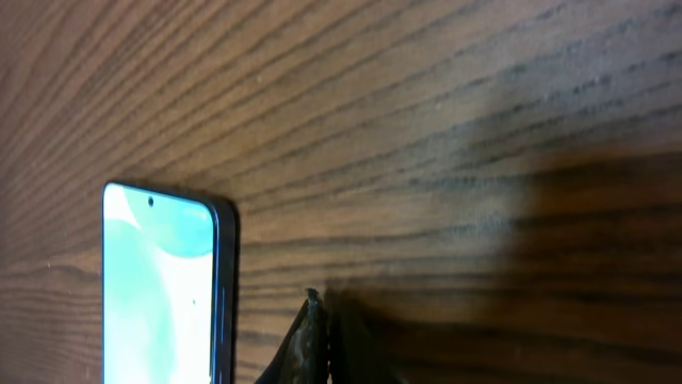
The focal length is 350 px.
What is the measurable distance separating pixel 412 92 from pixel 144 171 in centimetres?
11.7

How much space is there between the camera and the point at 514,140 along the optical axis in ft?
0.25

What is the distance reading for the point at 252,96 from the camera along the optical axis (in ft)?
0.37

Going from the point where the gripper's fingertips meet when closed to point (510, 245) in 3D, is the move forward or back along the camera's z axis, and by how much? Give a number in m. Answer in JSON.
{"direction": "back", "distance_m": 0.018}

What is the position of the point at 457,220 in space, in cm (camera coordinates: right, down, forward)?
(2.8, 0.7, 8.2)

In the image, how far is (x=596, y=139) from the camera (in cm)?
6.8

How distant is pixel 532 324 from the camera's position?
7.5 cm

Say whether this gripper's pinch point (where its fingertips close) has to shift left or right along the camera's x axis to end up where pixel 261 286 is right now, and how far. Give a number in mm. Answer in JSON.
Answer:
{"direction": "left", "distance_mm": 25}

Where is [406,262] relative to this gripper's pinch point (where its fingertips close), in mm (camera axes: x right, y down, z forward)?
(18, -16, -6)

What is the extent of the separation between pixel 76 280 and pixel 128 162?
8.2 centimetres

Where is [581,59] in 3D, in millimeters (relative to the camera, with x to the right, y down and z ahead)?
(49, -26, 68)

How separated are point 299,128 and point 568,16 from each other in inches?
2.73

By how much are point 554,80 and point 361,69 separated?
4.5 cm

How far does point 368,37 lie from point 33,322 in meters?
0.26

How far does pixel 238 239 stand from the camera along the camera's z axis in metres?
0.12

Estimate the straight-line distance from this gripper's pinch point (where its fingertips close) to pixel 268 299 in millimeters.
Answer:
30

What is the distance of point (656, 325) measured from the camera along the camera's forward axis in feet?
0.21

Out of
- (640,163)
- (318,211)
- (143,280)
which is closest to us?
(640,163)

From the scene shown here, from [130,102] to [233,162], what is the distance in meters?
0.07

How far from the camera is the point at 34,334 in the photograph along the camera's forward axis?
0.21 meters

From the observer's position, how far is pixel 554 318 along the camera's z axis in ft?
0.24

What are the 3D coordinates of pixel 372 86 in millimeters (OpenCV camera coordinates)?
(9, -27, 91)

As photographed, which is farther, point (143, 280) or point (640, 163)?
point (143, 280)

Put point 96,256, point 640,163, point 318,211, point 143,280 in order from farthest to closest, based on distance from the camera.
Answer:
point 96,256 > point 143,280 > point 318,211 > point 640,163

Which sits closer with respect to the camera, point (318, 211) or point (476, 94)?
point (476, 94)

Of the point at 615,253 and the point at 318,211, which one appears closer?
the point at 615,253

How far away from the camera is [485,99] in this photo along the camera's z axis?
0.255ft
